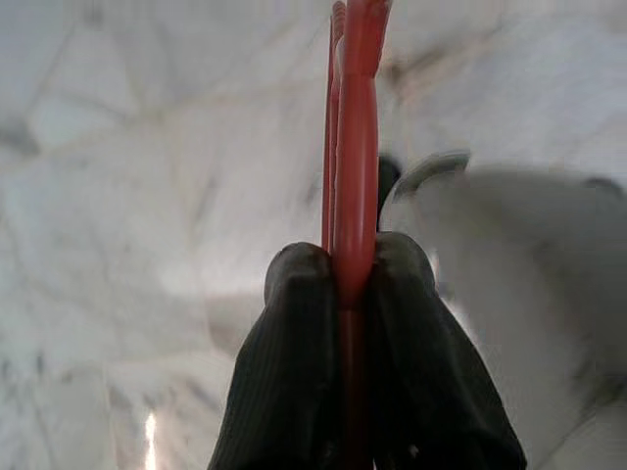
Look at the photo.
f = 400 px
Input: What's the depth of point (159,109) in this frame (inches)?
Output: Approx. 24.0 inches.
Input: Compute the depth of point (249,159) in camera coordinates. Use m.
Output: Approx. 0.612 meters.
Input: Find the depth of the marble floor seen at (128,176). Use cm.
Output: Approx. 63.3 centimeters.
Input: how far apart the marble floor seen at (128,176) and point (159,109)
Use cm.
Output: Approx. 11.8 centimeters.
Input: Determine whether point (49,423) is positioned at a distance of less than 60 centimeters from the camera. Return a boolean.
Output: False
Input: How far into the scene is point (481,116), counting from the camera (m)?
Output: Approx. 0.576 meters.
